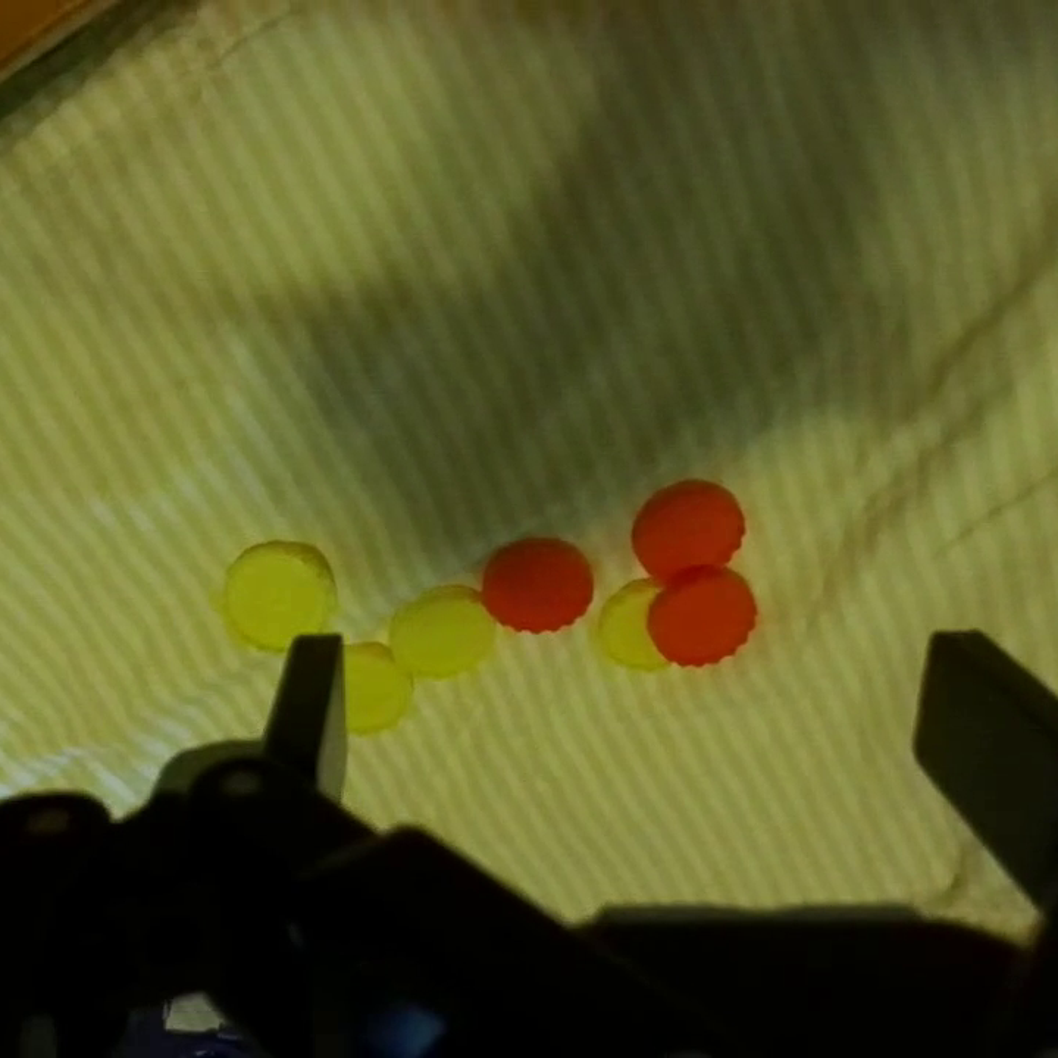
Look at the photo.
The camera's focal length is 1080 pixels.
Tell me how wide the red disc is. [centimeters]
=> 3.1 cm.
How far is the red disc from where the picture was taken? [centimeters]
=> 31.3 cm.
